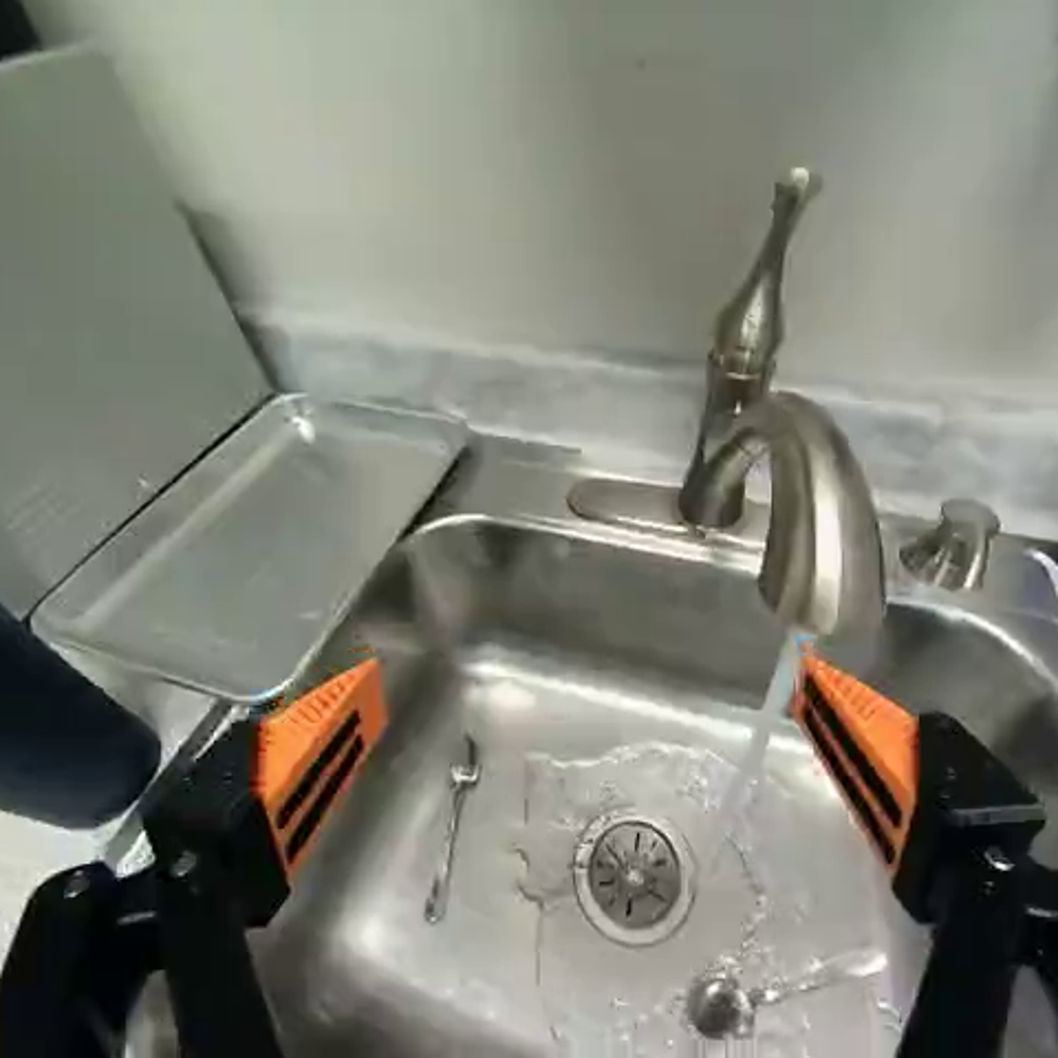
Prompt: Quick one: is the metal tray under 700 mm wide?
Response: Yes

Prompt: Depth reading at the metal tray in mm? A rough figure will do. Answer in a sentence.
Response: The distance between the lens and the metal tray is 432 mm.

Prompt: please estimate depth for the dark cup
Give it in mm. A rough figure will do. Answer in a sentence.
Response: The z-distance from the camera to the dark cup is 268 mm.

